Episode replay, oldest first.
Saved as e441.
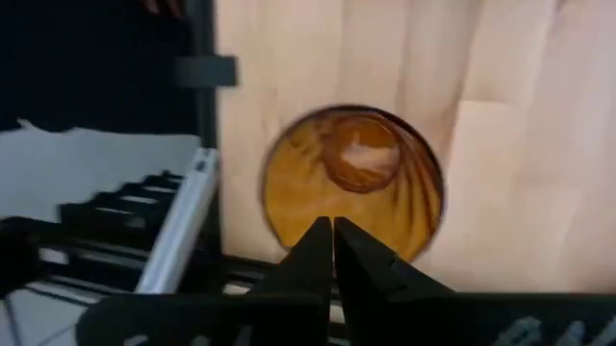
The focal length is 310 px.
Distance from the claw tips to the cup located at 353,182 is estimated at 15cm.
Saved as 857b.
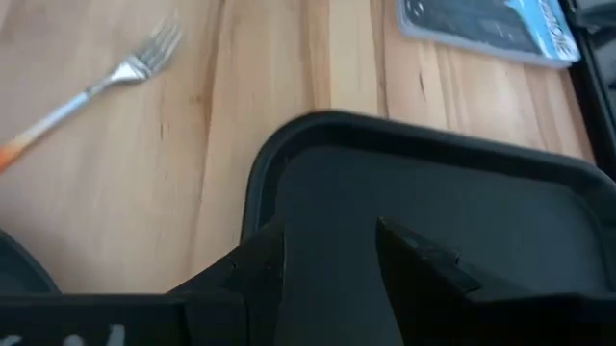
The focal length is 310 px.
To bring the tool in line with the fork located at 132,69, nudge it left.
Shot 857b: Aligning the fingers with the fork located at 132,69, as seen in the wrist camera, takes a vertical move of 5cm up.
